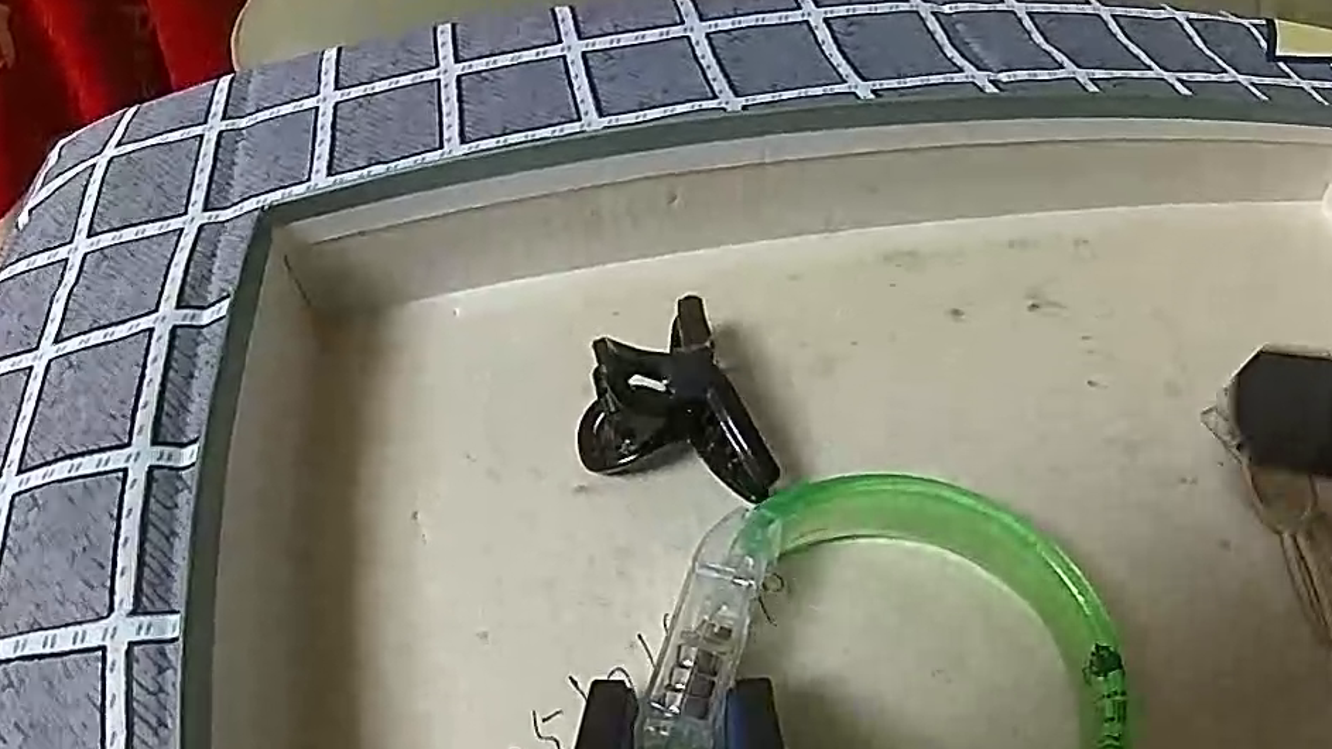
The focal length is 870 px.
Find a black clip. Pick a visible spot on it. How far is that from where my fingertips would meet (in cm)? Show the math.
Where the fingertips would meet: at (683, 710), depth ≈ 13.1 cm
Black clip: at (656, 400), depth ≈ 14.8 cm
Forward = object depth - fingertip depth = 14.8 - 13.1 = 1.7 cm
Right of the fingertips ≈ -0.5 cm
Down from the fingertips ≈ -4.9 cm
Distance = √(forward² + right² + down²) = √(1.7² + (-0.5)² + (-4.9)²) = 5.2 cm
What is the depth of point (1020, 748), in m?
0.13
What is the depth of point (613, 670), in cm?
13.7
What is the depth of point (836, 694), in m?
0.13
